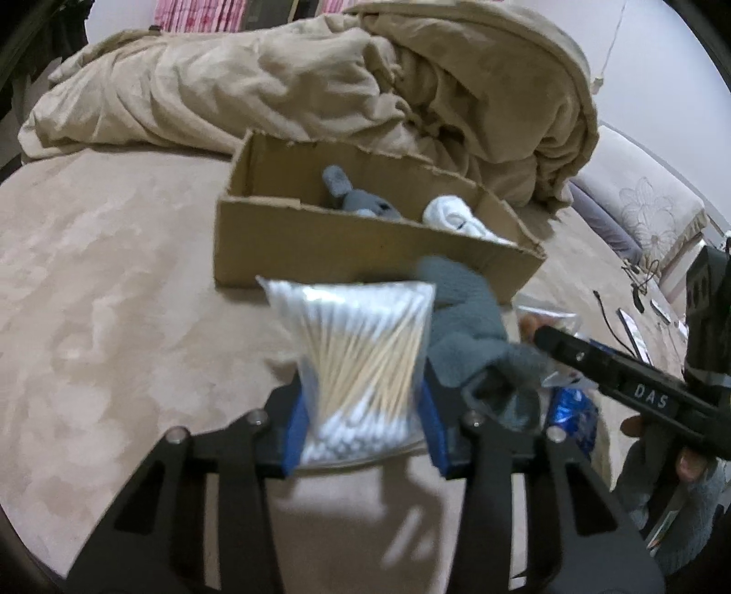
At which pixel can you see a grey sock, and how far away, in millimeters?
(361, 198), 230 millimeters

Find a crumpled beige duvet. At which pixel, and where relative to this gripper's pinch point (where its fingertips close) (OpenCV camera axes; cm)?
(366, 91), offset (0.3, -28.7, 14.8)

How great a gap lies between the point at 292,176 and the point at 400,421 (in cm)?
21.4

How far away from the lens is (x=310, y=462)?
0.098m

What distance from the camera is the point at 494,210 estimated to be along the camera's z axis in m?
0.268

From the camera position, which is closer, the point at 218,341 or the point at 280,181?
the point at 218,341

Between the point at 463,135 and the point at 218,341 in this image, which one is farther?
the point at 463,135

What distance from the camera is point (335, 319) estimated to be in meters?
0.110

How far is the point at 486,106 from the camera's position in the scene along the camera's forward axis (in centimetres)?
29.4

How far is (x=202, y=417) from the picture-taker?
0.111 meters

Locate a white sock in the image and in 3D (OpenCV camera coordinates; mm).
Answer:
[456, 216], at (91, -78, 258)

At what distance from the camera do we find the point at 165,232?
0.593 ft

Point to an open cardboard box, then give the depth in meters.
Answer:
(366, 247), 0.157 meters

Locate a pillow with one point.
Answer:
(648, 205)

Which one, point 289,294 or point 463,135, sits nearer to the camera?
point 289,294

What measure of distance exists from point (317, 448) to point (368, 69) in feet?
1.332

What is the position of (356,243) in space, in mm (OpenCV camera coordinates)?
(-4, -29, 153)

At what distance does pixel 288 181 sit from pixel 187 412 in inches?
7.90

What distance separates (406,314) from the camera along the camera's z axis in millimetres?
110

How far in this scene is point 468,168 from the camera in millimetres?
392

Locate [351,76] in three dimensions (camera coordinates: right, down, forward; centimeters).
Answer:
(-1.5, -26.5, 26.4)

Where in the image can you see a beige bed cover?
(113, 297)

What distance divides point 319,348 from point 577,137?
1.833ft
